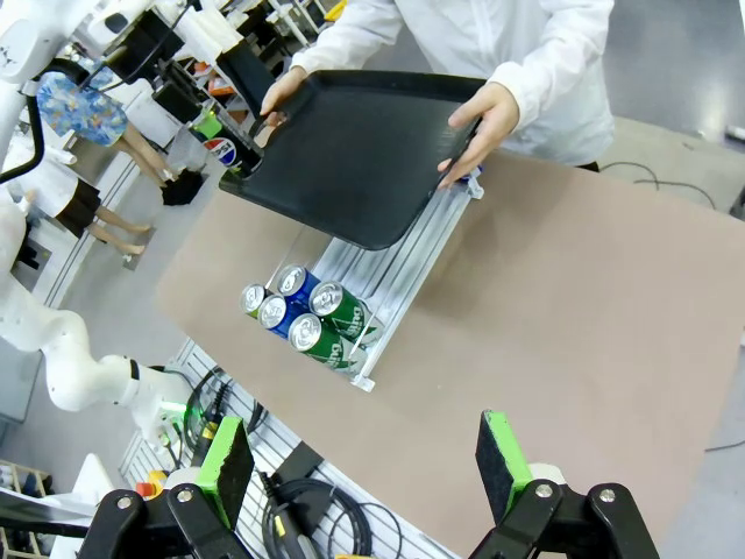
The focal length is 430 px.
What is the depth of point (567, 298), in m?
0.548
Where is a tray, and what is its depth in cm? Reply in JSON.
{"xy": [347, 168], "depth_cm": 58.5}
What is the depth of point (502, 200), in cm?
66.3
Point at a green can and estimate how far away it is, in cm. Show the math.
Position in the image: (311, 337)
Edge pixels: (316, 359), (336, 332)
Apparent span = √((336 - 316)² + (359 - 332)²) = 34 px
Actual span ≈ 4.5 cm
Distance from the camera = focal length · actual span / apparent span = 430 · 4.5 / 34 = 56.9 cm
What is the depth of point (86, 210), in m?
2.608
